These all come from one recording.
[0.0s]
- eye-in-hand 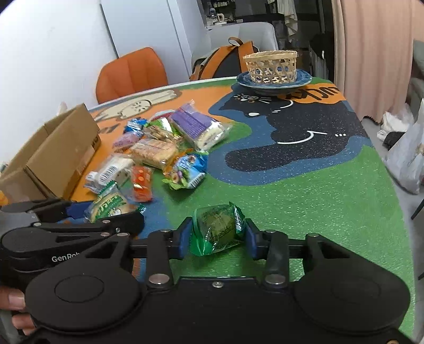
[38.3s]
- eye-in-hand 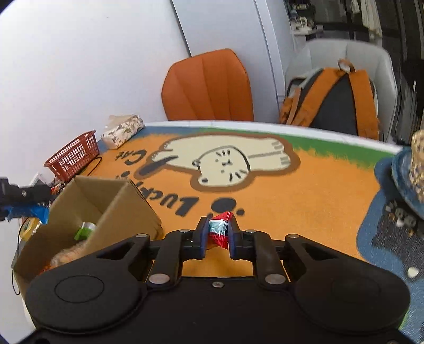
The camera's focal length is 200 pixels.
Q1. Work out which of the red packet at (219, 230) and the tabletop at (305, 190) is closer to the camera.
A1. the red packet

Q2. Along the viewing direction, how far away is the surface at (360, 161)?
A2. approx. 26.7cm

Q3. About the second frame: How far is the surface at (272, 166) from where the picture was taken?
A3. approx. 31.9cm

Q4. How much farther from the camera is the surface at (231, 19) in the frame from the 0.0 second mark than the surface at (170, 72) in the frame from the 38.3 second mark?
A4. 127.3cm

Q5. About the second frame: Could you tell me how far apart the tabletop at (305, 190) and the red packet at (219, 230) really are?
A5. approx. 17.9cm

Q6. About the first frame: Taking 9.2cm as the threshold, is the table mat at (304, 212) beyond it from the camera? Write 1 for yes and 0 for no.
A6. 1

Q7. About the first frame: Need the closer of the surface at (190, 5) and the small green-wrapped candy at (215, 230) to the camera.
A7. the small green-wrapped candy at (215, 230)

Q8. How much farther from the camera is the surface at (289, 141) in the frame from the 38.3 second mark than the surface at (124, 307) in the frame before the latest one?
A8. 32.1cm

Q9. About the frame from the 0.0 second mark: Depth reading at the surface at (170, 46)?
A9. approx. 100.5cm

